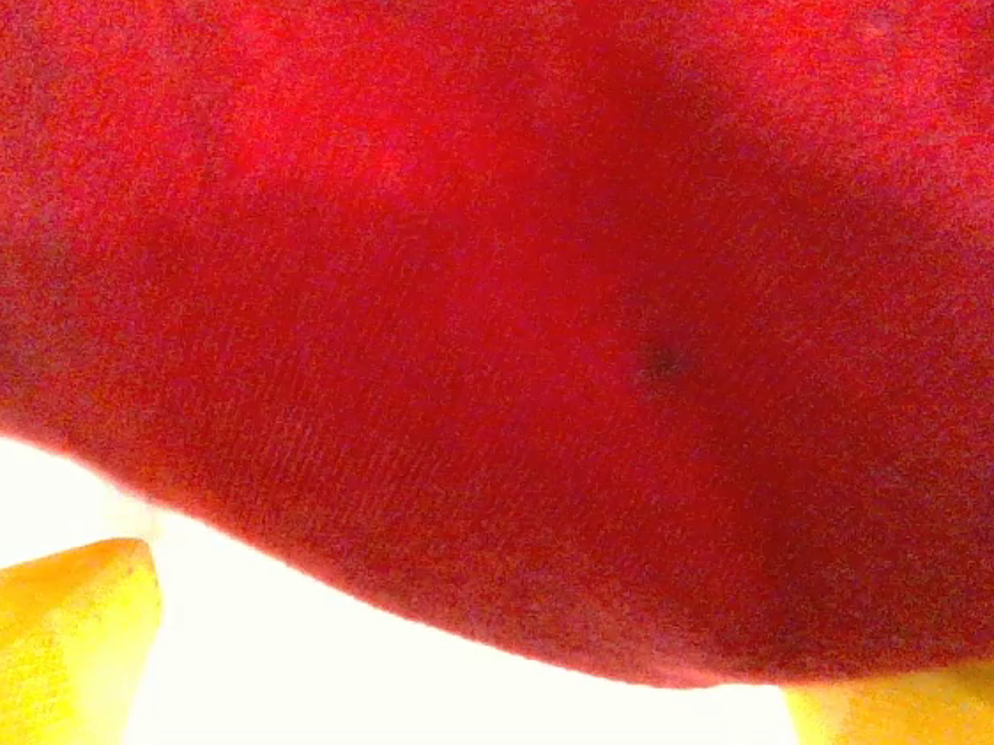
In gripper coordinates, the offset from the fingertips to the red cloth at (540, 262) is 0.01 m right, 0.05 m up and 0.01 m back.
